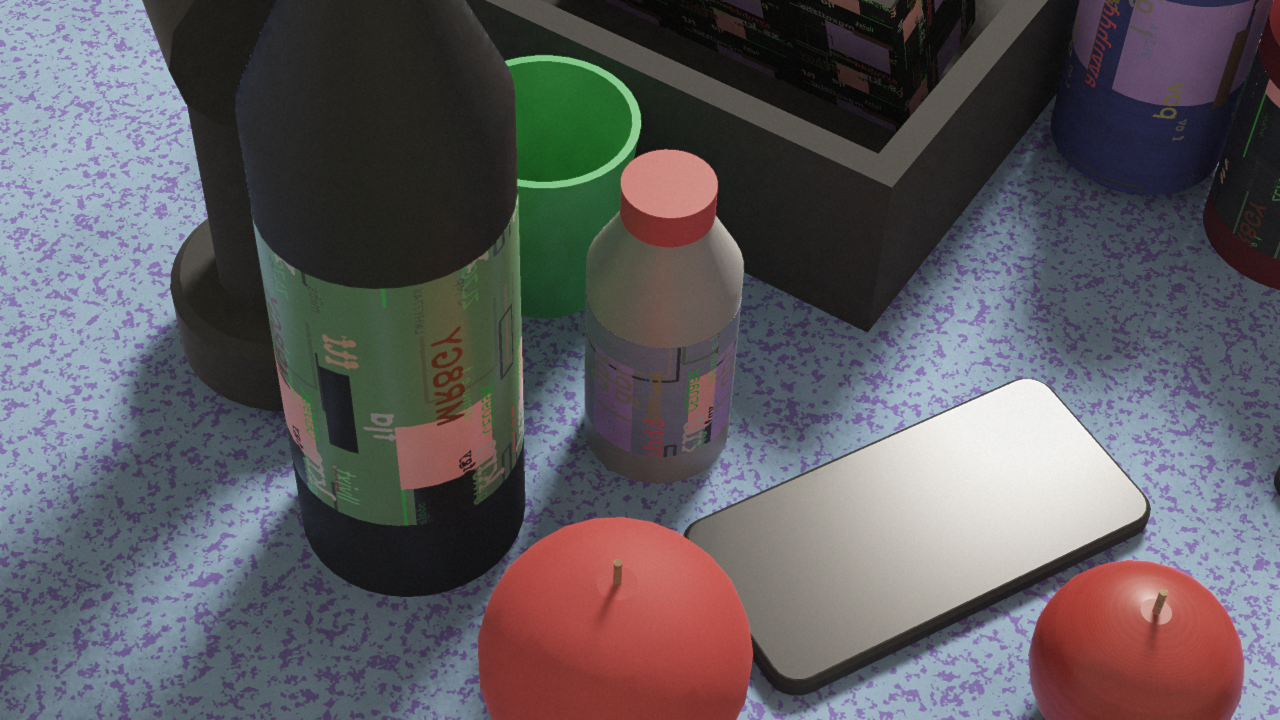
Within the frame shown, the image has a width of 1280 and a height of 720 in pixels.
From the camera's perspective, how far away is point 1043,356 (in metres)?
0.754

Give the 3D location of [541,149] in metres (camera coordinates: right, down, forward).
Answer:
(-0.036, -0.078, 0.761)

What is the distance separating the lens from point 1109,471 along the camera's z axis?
2.328 feet

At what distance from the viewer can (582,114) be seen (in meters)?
0.747

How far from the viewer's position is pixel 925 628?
66.7cm

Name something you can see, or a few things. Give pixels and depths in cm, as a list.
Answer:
- phone [918,532]: 69.0 cm

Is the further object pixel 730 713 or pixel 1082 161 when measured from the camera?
pixel 1082 161

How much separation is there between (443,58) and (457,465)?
15.0 centimetres

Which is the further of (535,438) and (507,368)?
(535,438)

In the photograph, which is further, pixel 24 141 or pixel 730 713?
pixel 24 141

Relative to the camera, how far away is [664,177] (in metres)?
0.638

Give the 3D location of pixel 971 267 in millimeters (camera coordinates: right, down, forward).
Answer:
(126, -35, 782)

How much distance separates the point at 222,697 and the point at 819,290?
0.858ft

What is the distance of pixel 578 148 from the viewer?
758 mm

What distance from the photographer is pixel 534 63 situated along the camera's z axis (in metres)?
0.736

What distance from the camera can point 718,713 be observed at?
1.958 ft

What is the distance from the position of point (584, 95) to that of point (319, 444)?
7.20 inches

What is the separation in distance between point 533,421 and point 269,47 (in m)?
0.226
